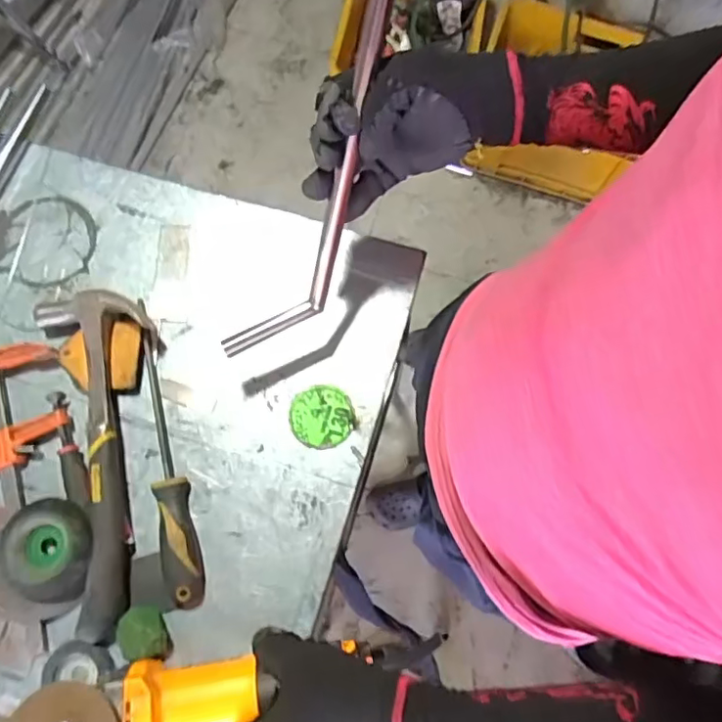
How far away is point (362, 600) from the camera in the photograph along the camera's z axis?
1.056 metres

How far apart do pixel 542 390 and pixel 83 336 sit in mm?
471

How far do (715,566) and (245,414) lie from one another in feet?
1.468

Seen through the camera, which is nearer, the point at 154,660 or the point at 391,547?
the point at 154,660

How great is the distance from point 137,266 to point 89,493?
0.806 ft

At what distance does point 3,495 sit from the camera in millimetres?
573

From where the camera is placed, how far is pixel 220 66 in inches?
70.48

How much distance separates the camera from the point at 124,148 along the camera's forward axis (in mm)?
1723

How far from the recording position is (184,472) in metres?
0.579

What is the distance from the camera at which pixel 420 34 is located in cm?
158.9

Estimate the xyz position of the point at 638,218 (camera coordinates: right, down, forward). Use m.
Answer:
(0.128, -0.065, 0.266)

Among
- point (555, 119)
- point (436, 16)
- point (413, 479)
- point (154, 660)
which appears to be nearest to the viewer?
point (555, 119)

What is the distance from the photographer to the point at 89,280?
0.628 metres

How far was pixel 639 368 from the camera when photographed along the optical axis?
0.826 feet

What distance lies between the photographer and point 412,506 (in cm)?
137.8

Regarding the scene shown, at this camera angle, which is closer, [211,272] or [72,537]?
[72,537]

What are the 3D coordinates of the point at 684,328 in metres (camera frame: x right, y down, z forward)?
(0.131, -0.013, 0.233)

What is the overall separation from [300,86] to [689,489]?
180.3 centimetres

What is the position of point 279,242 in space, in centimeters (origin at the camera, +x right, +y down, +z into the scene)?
(-9.2, -13.4, 65.1)

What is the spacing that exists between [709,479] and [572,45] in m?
1.727

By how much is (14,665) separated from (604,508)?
54.4cm

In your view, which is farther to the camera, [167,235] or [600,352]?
[167,235]

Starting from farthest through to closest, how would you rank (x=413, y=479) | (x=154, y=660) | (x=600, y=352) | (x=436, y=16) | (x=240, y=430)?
(x=436, y=16)
(x=413, y=479)
(x=240, y=430)
(x=154, y=660)
(x=600, y=352)
